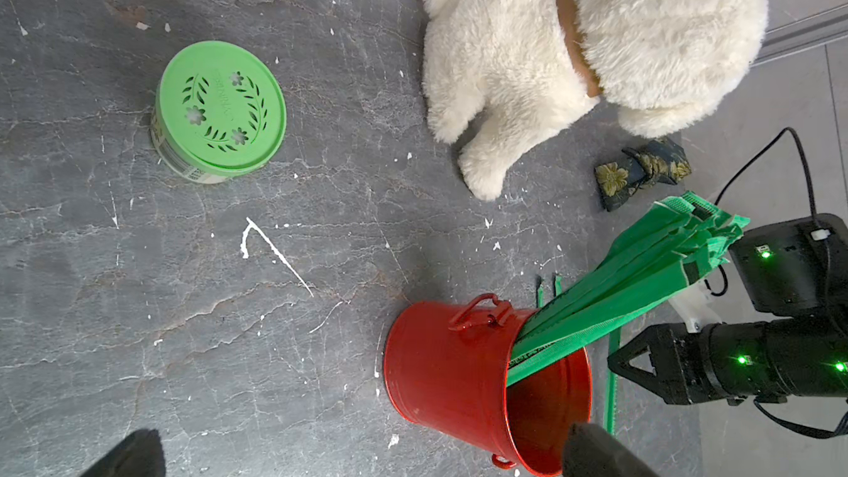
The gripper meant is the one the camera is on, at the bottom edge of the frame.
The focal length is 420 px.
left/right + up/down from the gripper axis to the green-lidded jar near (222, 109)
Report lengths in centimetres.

Left: 7.6 centimetres, then up: 3.5 centimetres.

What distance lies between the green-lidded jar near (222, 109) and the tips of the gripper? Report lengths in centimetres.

Roughly 18.3 centimetres.

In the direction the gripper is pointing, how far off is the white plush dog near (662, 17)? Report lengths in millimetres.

Roughly 227 millimetres.

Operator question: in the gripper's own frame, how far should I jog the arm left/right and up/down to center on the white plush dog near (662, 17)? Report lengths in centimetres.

Right: 18.7 centimetres, then up: 7.3 centimetres.

